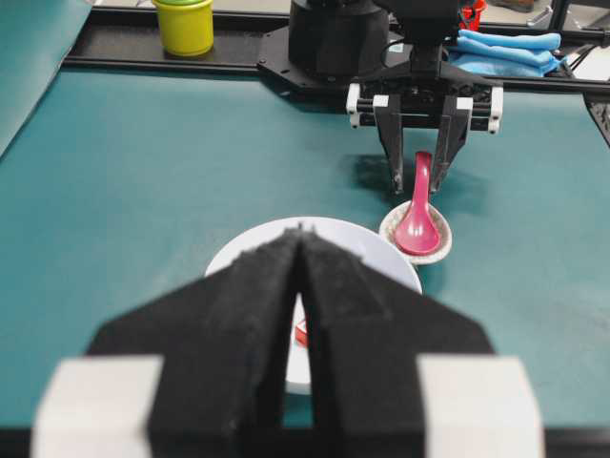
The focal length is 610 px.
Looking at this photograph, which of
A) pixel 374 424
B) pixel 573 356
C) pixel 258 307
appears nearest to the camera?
pixel 374 424

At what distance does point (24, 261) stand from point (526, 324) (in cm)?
40.2

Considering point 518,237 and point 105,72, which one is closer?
point 518,237

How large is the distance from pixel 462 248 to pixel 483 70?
335 mm

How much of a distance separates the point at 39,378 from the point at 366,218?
0.980ft

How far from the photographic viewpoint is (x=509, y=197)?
1.897ft

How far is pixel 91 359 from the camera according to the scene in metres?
0.066

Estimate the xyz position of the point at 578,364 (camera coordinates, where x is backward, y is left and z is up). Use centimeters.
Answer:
(-43.2, -20.3, -10.0)

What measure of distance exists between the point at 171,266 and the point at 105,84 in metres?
0.322

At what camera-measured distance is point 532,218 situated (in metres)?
0.557

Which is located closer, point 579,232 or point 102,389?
point 102,389

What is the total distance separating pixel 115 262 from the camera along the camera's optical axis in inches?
19.60

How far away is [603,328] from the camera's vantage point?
0.459 meters

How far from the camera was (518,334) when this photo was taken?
45.3cm

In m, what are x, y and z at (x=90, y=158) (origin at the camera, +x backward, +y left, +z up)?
(-0.604, 0.204, 0.066)

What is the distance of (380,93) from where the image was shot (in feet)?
1.844

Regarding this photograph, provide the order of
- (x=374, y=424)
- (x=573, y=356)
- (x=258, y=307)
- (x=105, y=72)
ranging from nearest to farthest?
(x=374, y=424)
(x=258, y=307)
(x=573, y=356)
(x=105, y=72)

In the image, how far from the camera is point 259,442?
67 mm

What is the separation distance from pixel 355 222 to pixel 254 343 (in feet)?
1.513

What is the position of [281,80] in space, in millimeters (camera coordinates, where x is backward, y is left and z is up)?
(-714, 15, 170)

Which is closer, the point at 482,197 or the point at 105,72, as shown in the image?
the point at 482,197

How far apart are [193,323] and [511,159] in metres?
0.609

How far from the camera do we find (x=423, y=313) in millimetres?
74
